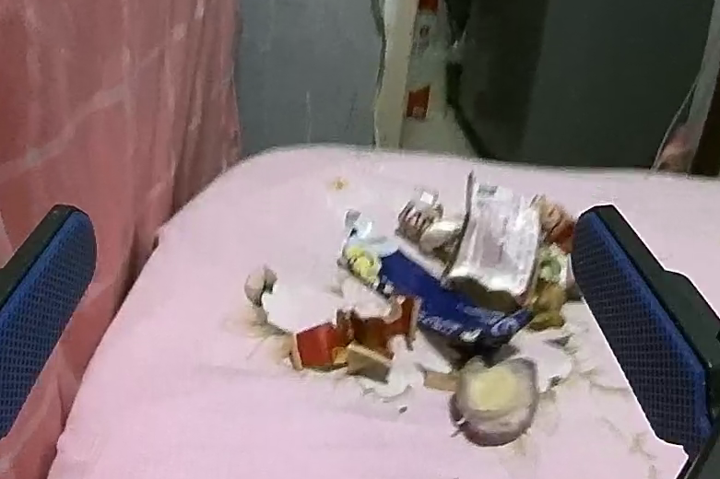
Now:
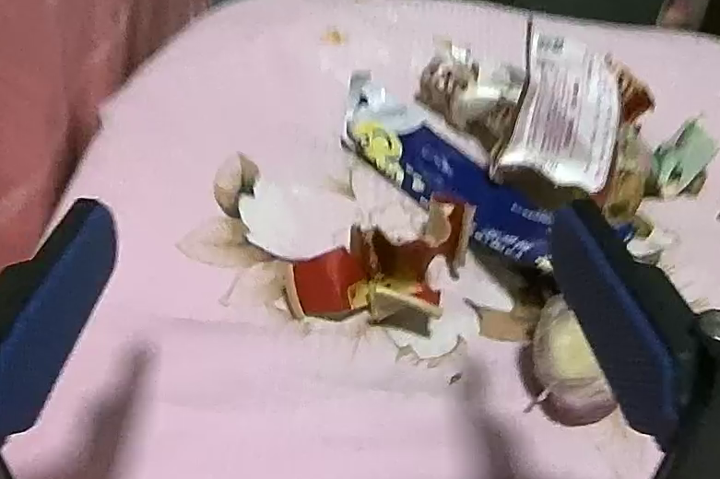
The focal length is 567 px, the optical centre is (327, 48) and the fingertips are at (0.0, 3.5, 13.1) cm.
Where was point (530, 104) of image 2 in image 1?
[471, 234]
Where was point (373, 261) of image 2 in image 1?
[350, 333]
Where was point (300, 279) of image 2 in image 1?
[300, 344]
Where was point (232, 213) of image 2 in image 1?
[257, 303]
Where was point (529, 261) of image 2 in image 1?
[458, 336]
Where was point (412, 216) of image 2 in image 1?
[382, 309]
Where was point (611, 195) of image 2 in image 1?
[533, 297]
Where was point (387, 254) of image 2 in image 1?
[360, 329]
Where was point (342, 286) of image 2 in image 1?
[328, 347]
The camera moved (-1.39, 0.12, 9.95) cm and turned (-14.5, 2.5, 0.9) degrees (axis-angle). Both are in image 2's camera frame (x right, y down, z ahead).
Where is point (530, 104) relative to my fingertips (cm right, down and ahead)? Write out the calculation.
Match in image 1: (471, 234)
Lens distortion: significant, but it mostly cancels in the depth
Without the rotation = (471, 234) rotated by (14.5, -2.5, -0.9) degrees = (440, 81)
Parallax in x = 440 - 530 = -90 px
Pixels from centre = 440 - 327 = 113 px
Depth = (focal length · move right - pixels from centre · move ahead) / parallax = (567 · (-1.39) - 113 · 9.95) / (-90) = (-788.13 - 1124.35) / (-90) = -1912.48 / (-90) = 21.2 cm
Right of the camera ≈ 8.0 cm
Down from the camera ≈ 2.2 cm
From the fingertips = (right, down, depth) - fingertips = (8.0, 2.2, 21.2) - (0.0, 3.5, 13.1) = (8.0, -1.3, 8.1) cm
Between the fingers? no
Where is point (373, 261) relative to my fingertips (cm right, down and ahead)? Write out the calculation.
Match in image 1: (350, 333)
Lens distortion: too large to triangulate
Depth ≈ 17.1 cm
Right of the camera ≈ 1.4 cm
Down from the camera ≈ 6.8 cm
From the fingertips = (right, down, depth) - fingertips = (1.4, 6.8, 17.1) - (0.0, 3.5, 13.1) = (1.4, 3.3, 4.0) cm
Between the fingers? no
